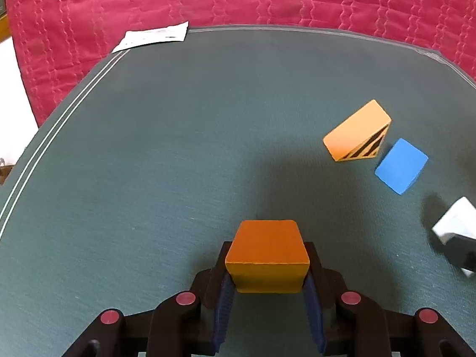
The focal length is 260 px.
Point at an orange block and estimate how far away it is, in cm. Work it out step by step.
Pixel: (268, 258)
Edge pixels: (226, 256), (308, 256)
Span in pixels = 308 - 226 = 82 px
Real span ~ 3.1 cm
Distance = focal length * real span / span in pixels = 260 * 3.1 / 82 = 9.8 cm
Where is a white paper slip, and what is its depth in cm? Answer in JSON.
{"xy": [167, 34], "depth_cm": 42.0}
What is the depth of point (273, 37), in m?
0.425
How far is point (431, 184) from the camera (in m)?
0.195
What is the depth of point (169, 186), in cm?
17.9
